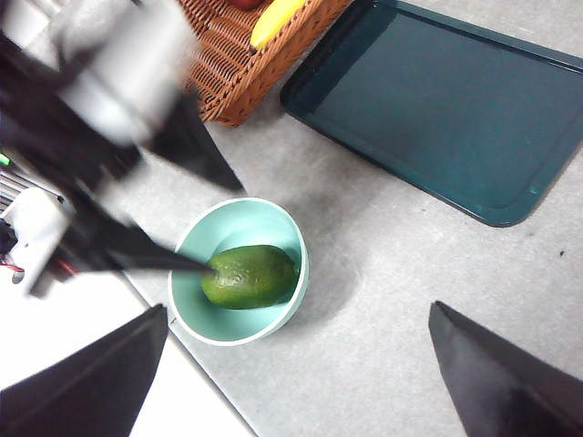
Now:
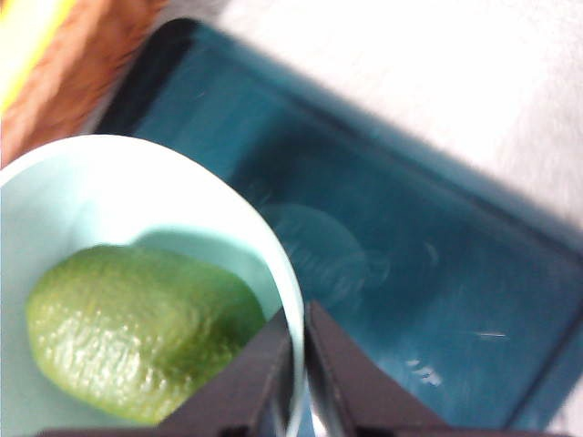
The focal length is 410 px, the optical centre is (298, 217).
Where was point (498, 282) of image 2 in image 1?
[544, 90]
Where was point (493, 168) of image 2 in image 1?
[540, 44]
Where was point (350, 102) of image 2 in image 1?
[462, 23]
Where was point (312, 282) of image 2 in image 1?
[438, 101]
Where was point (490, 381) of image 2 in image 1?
[541, 134]
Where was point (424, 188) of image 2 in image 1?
[503, 54]
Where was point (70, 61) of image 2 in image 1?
[324, 0]
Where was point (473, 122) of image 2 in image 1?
[529, 27]
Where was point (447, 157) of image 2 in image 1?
[515, 40]
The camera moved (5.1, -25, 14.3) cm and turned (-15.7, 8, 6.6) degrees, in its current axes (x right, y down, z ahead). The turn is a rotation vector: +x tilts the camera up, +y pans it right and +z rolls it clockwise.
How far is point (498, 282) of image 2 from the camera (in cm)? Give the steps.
Match in image 1: (544, 90)
Lens distortion: small
Corrected for the turn = (544, 90) rotated by (15.7, -8, -6.6) degrees = (476, -61)
Parallax in y = -61 - 282 = -343 px
Pixels from centre = -61 - 217 = -278 px
Depth = (focal length * move down - pixels from centre * move ahead) / parallax = (410 * (-25) - (-278) * 14.3) / (-343) = (-10250 - (-3975.4)) / (-343) = -6274.6 / (-343) = 18.3 cm
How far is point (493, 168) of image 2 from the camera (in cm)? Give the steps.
Match in image 1: (540, 44)
Lens distortion: small
Corrected for the turn = (540, 44) rotated by (15.7, -8, -6.6) degrees = (473, -118)
Parallax in y = -118 - 168 = -286 px
Pixels from centre = -118 - 217 = -335 px
Depth = (focal length * move down - pixels from centre * move ahead) / parallax = (410 * (-25) - (-335) * 14.3) / (-286) = (-10250 - (-4790.5)) / (-286) = -5459.5 / (-286) = 19.1 cm
